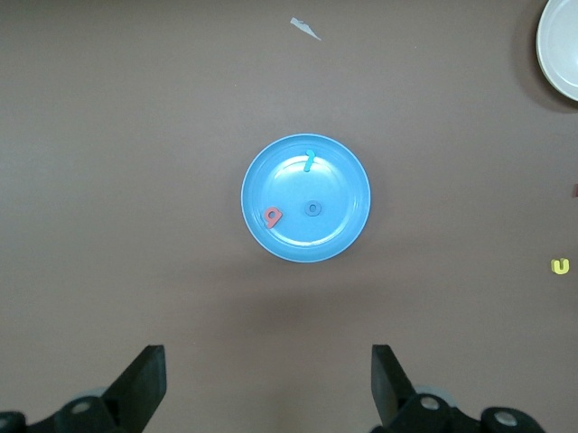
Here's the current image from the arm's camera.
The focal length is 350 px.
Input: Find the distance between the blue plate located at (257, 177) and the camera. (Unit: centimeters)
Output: 54.5 cm from the camera.
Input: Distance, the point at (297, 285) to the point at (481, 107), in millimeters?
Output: About 401 mm.
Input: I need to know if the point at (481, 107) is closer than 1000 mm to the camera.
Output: yes
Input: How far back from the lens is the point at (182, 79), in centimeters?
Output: That's 54.2 cm.
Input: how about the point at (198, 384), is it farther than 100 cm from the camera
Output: no
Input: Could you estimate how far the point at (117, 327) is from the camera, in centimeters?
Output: Around 59.3 cm.
